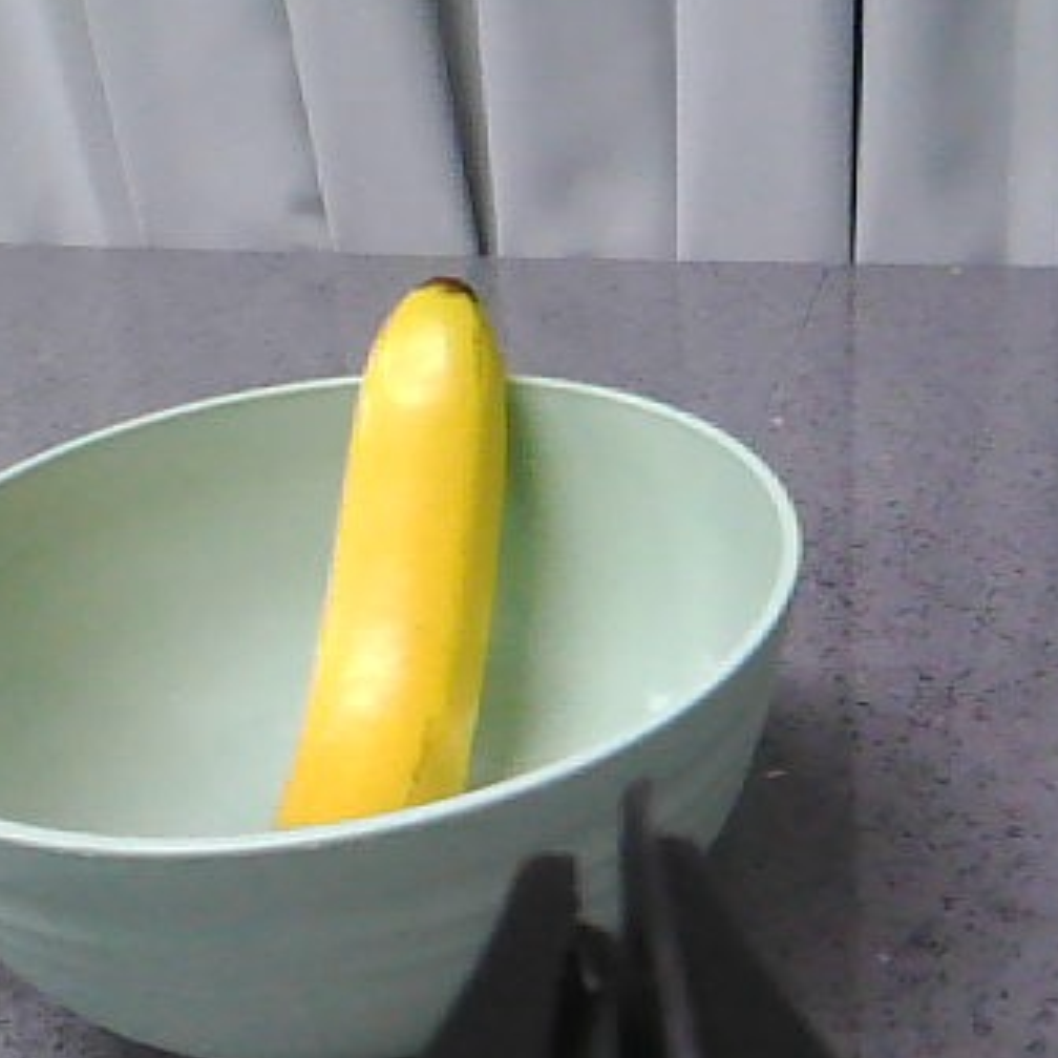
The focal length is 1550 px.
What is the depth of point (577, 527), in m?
0.405
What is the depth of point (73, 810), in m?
0.364
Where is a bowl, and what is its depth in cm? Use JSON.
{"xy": [64, 675], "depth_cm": 38.1}
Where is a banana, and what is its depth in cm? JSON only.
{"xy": [392, 706], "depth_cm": 34.4}
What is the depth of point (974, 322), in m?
0.700
